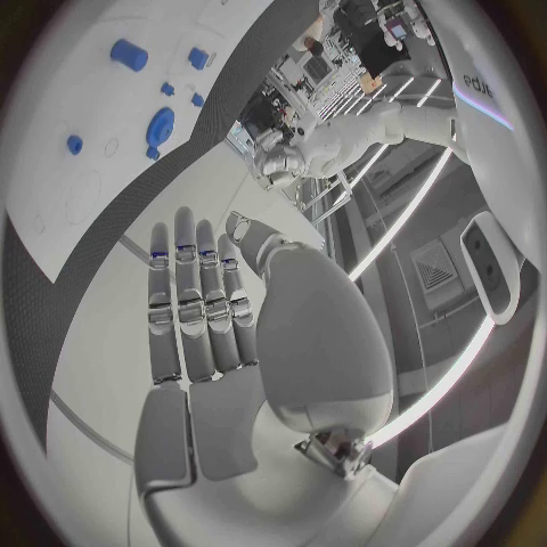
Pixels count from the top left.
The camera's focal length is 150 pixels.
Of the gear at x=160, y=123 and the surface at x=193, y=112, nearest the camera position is the gear at x=160, y=123.
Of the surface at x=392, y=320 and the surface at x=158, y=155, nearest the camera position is the surface at x=158, y=155.
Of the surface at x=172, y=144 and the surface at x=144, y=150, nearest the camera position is the surface at x=144, y=150.
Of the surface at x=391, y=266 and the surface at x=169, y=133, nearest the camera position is the surface at x=169, y=133.
